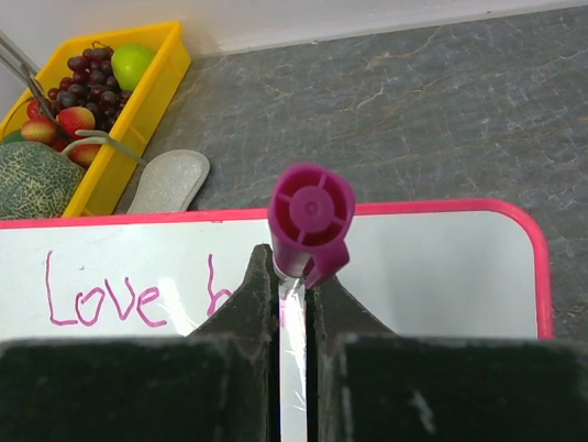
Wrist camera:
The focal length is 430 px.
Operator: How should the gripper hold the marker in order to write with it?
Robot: Firmly by the barrel, tip down
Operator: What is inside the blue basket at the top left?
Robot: The basket is actually yellow, and it holds fruit such as dark grapes and a green one.
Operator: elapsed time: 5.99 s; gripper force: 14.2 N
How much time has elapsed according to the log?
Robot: 5.99 s
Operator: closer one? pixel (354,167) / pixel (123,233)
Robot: pixel (123,233)
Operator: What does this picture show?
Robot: A dark gripper holds a magenta marker over a whiteboard with handwriting on it, with a yellow basket of fruit on the grey surface behind.
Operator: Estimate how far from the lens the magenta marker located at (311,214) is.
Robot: 6.2 cm
